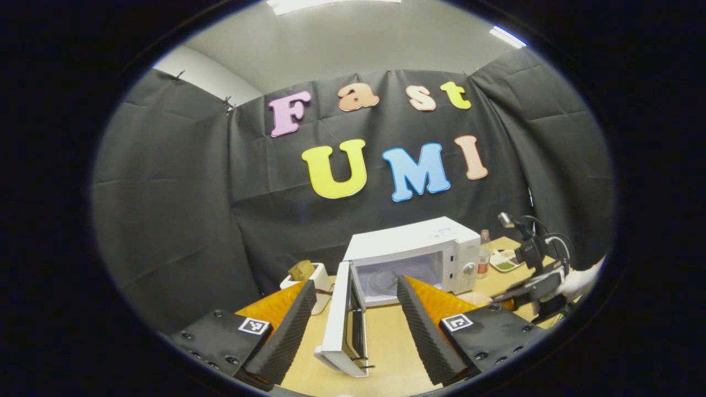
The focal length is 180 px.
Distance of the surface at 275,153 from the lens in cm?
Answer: 94.2 cm
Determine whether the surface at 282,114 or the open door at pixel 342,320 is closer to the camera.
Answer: The open door at pixel 342,320
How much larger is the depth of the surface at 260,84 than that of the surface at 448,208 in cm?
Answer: 79.1 cm
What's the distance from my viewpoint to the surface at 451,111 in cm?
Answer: 93.3 cm
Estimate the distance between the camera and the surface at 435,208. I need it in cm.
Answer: 95.0 cm
